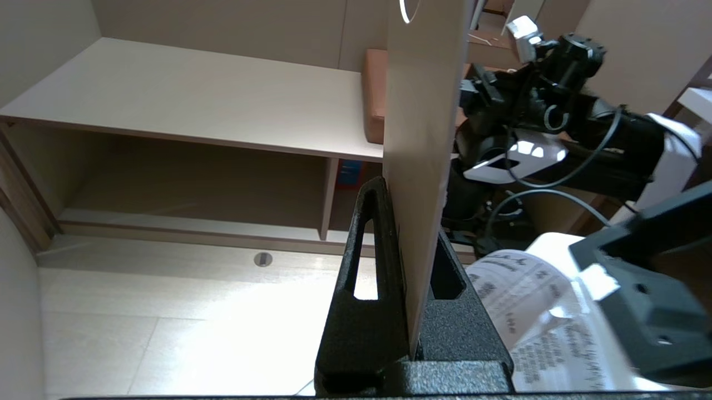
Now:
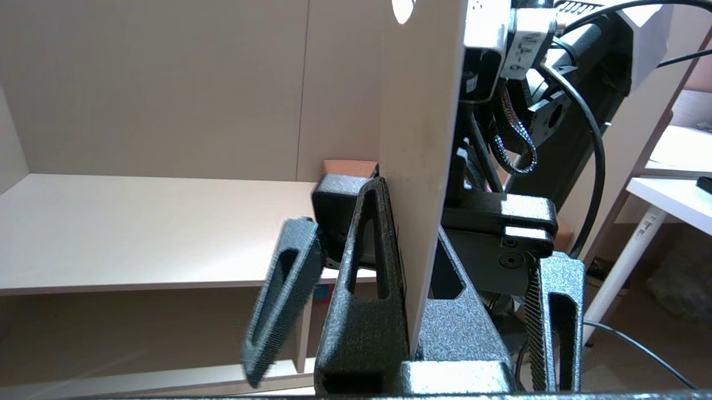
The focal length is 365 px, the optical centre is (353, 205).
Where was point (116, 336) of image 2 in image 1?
[176, 189]
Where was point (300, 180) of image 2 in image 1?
[342, 68]
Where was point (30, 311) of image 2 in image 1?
[111, 160]
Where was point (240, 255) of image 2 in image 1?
[278, 126]
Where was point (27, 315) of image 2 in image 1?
[109, 162]
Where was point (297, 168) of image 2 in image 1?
[340, 55]
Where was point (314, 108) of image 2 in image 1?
out of view
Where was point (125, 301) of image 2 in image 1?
[184, 164]
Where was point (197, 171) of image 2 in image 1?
[246, 49]
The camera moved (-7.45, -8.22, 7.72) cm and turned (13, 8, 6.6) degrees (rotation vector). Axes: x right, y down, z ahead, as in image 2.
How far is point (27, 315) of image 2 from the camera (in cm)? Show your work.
Match in image 1: (109, 162)
Lens distortion: small
Corrected for the turn = (109, 162) rotated by (-13, -8, -6.6) degrees = (26, 280)
Shift in y = 280 - 315 = -35 px
Pixels from centre = 280 - 205 = 75 px
Depth = (focal length · move down - pixels from centre · move ahead) / shift = (365 · (-8.22) - 75 · 7.72) / (-35) = (-3000.3 - 579) / (-35) = -3579.3 / (-35) = 102.3 cm
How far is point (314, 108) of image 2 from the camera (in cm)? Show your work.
Match in image 1: out of view, so can't triangulate
Depth ≈ 113.9 cm
